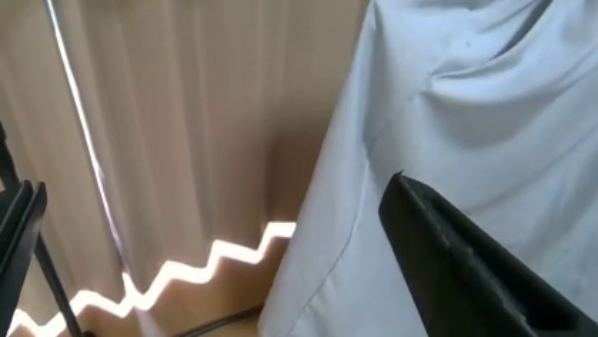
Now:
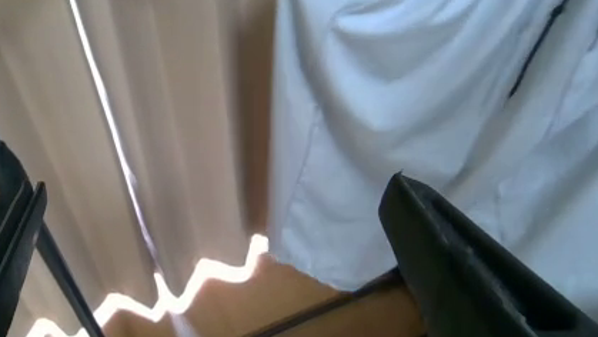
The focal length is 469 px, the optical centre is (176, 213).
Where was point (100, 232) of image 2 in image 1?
[72, 222]
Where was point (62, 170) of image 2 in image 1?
[40, 167]
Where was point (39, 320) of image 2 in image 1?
[15, 312]
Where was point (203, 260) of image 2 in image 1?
[168, 262]
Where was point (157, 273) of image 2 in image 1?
[124, 272]
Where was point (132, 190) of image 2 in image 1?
[100, 182]
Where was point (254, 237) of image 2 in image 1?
[216, 242]
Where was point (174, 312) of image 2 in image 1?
[139, 304]
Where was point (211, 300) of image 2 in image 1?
[173, 295]
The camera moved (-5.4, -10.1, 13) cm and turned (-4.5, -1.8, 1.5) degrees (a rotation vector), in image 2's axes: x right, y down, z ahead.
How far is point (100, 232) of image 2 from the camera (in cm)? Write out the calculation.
Same point in image 1: (72, 222)
Lens distortion: small
With the camera's turn undone = (72, 222) rotated by (4.5, 1.8, -1.5) degrees = (87, 188)
Shift in y = 188 - 232 = -44 px
Pixels from centre = 188 - 213 = -25 px
Depth = (focal length * move down - pixels from centre * move ahead) / shift = (469 * (-10.1) - (-25) * 13) / (-44) = (-4736.9 - (-325)) / (-44) = -4411.9 / (-44) = 100.3 cm
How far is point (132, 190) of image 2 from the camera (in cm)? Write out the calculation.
Same point in image 1: (100, 182)
Lens distortion: small
With the camera's turn undone = (100, 182) rotated by (4.5, 1.8, -1.5) degrees = (113, 147)
Shift in y = 147 - 190 = -43 px
Pixels from centre = 147 - 213 = -66 px
Depth = (focal length * move down - pixels from centre * move ahead) / shift = (469 * (-10.1) - (-66) * 13) / (-43) = (-4736.9 - (-858)) / (-43) = -3878.9 / (-43) = 90.2 cm
